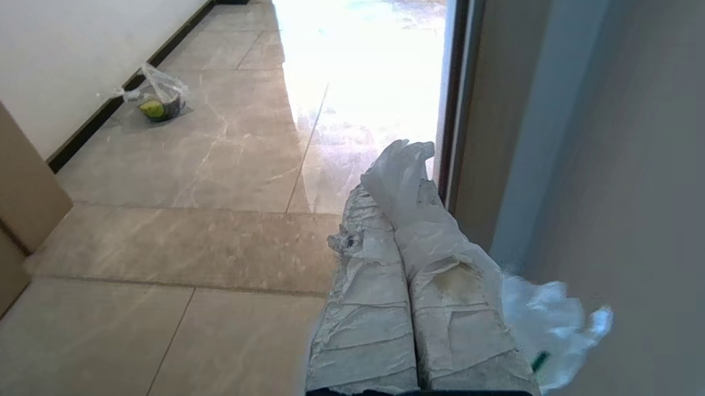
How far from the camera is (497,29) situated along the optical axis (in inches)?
21.00

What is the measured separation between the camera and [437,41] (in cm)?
194.4

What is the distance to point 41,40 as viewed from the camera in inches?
52.69

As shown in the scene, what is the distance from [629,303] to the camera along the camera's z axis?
0.450m

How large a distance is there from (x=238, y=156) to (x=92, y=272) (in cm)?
54.0

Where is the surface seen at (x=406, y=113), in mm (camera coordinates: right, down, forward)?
(190, -299, 1522)

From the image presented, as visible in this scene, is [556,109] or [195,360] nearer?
[556,109]

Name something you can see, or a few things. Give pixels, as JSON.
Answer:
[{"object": "trash bag", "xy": [549, 331]}]

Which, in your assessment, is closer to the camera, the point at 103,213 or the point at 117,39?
the point at 103,213

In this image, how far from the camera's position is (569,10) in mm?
522

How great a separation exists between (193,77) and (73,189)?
73.3cm

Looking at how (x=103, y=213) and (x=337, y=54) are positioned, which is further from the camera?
(x=337, y=54)

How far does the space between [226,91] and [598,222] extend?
1.509 metres

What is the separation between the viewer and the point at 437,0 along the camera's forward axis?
7.604 ft

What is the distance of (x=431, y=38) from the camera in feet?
6.455

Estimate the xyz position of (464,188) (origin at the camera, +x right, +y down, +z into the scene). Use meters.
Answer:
(0.184, -0.015, 0.706)

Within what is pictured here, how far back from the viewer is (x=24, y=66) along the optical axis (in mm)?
1282

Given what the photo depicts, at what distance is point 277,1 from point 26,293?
2013 millimetres
